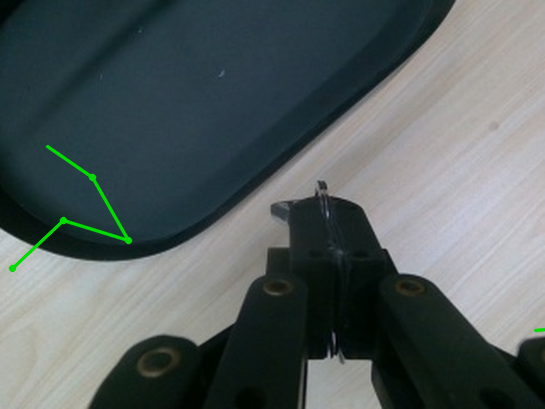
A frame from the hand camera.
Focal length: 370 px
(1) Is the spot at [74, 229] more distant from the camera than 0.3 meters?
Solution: No
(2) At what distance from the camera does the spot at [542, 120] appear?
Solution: The depth is 0.238 meters.
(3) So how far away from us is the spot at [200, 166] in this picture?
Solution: Its depth is about 0.218 meters.
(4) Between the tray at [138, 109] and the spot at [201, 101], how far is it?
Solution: Around 0.035 meters.
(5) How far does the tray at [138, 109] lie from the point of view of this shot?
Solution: Approximately 0.209 meters.
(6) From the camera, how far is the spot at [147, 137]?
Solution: It's 0.212 meters away.
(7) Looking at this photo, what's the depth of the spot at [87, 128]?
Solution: Close to 0.208 meters.
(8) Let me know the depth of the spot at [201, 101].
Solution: Maybe 0.212 meters.
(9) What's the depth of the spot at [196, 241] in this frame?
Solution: I'd estimate 0.224 meters.
